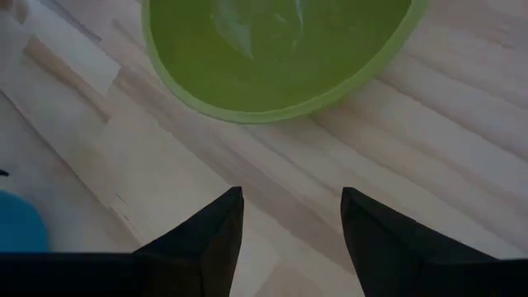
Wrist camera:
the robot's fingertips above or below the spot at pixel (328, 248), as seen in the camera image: above
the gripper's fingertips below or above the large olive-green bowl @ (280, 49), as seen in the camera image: below
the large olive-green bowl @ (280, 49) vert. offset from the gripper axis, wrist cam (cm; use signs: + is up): 5.5
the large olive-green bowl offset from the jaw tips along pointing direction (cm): 15.1
